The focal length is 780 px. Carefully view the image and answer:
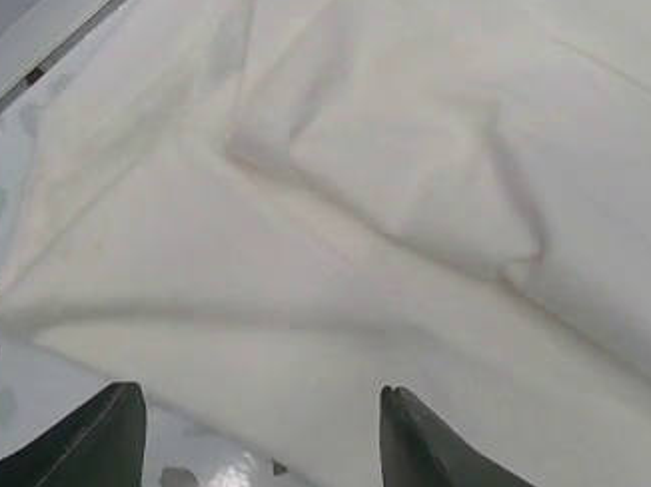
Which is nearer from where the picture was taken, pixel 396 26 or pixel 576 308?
pixel 576 308

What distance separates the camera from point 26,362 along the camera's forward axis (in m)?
0.277

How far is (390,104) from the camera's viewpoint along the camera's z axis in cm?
28.7

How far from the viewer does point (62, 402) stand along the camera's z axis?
274 mm

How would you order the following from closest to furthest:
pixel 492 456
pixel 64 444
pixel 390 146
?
1. pixel 64 444
2. pixel 492 456
3. pixel 390 146

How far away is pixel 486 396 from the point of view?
26.8cm

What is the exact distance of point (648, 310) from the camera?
0.270m

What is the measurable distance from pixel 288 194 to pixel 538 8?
0.115 m

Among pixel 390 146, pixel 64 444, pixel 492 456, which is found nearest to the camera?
pixel 64 444

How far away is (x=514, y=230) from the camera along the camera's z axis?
27.7 centimetres

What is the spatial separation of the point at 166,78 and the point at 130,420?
18.7 cm

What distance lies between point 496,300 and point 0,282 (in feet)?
0.589

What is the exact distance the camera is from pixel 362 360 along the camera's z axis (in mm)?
272

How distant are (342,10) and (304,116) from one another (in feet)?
0.142

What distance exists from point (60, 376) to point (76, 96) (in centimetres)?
10.5

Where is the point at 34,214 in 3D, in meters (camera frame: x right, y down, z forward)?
(-0.108, -0.011, 0.287)

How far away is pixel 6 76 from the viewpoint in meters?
0.297

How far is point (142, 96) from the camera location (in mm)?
292

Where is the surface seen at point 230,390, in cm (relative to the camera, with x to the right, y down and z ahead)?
(-3.3, 5.2, 27.2)

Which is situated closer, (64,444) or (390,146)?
(64,444)

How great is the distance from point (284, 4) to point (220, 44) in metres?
0.028

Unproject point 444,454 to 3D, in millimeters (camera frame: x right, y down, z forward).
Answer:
(16, 29, 105)
